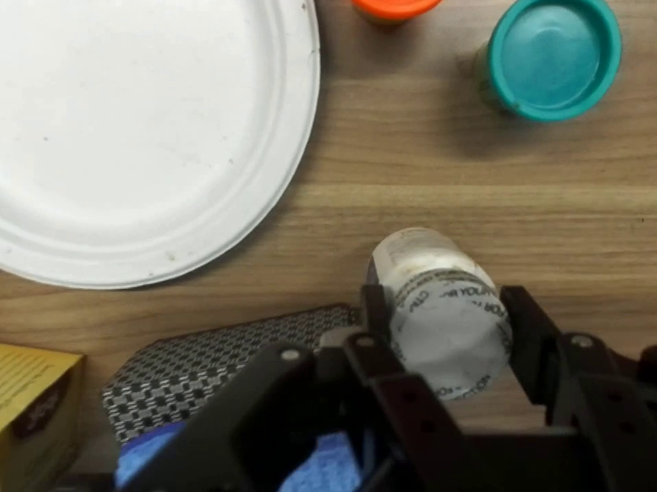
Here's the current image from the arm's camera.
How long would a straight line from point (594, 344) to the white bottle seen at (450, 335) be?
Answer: Point (594, 344) and the white bottle seen at (450, 335) are 4.2 cm apart.
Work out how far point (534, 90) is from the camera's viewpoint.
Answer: Measured from the camera, point (534, 90) is 19.8 cm away.
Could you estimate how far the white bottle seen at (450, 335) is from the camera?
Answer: The white bottle seen at (450, 335) sits 15.3 cm from the camera.
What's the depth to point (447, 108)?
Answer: Looking through the camera, point (447, 108) is about 24.9 cm away.
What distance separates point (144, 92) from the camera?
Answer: Relative to the camera, point (144, 92) sits at a depth of 25.1 cm.
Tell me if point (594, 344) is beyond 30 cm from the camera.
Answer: Nope
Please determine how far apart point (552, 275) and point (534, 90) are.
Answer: Measured in 3D, the distance from point (552, 275) to point (534, 90) is 11.2 cm.
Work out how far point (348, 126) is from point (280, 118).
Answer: The estimated distance from point (280, 118) to point (348, 126) is 3.7 cm.
